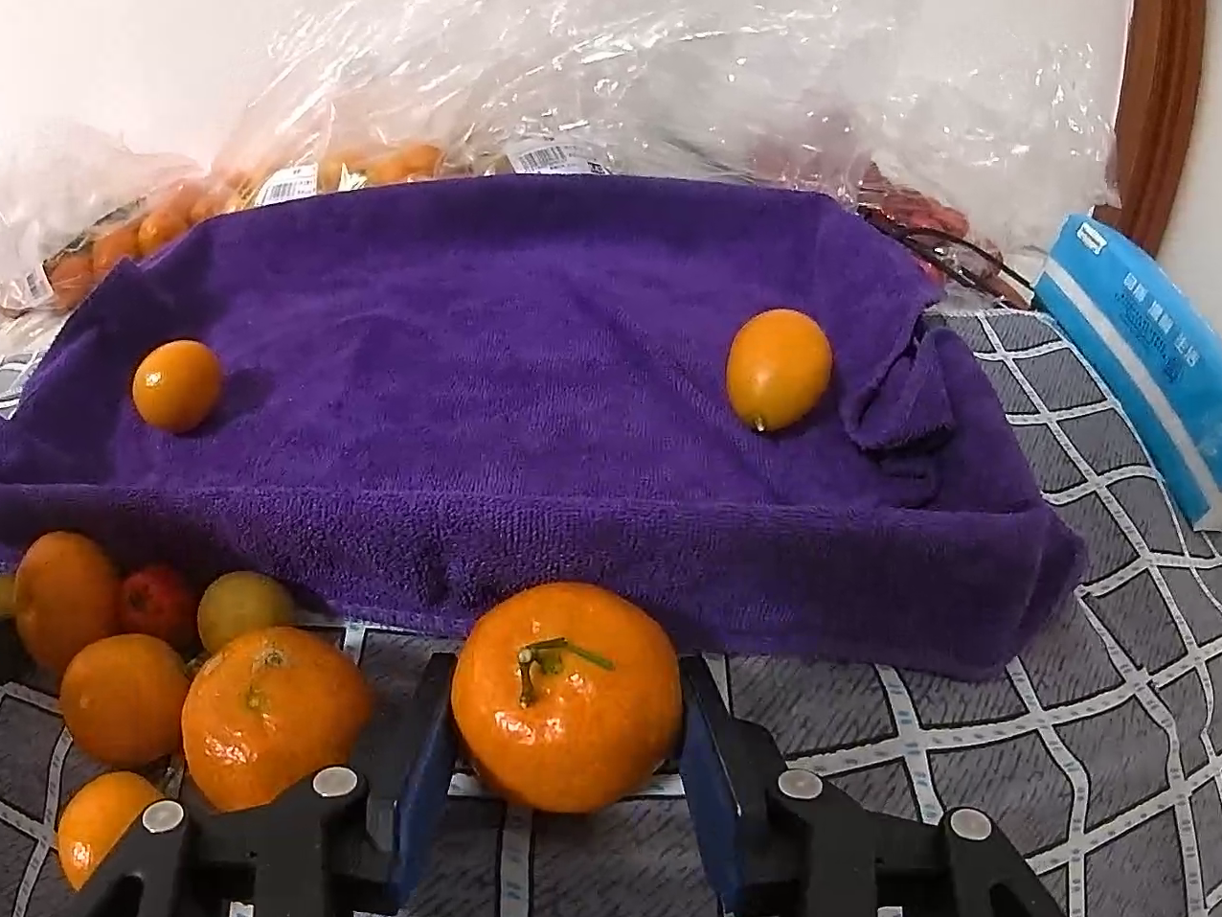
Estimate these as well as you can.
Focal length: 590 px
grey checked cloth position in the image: <1033, 781>
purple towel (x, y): <510, 407>
